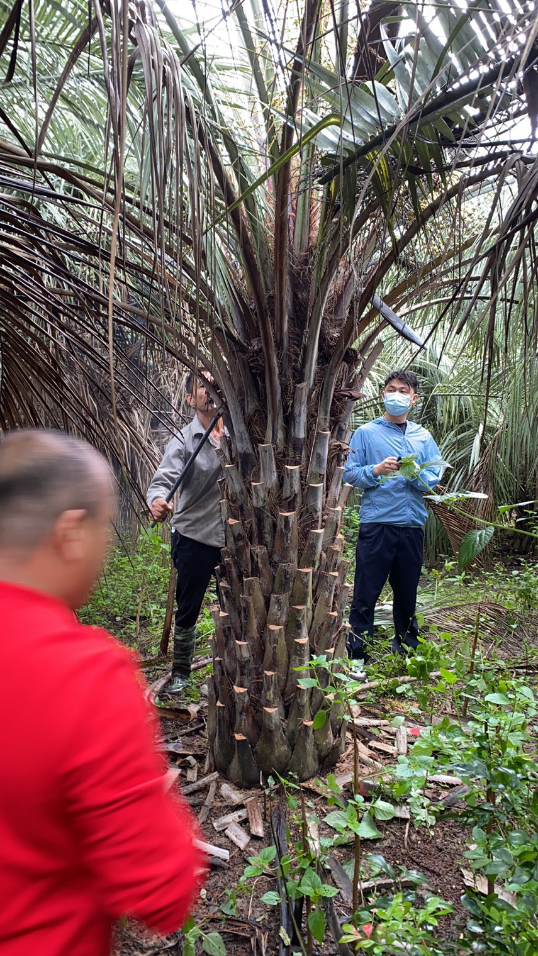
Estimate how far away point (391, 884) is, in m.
1.98
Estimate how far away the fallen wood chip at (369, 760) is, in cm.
277.0
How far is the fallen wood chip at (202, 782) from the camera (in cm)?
260.9
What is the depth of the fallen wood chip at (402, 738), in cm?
291.4
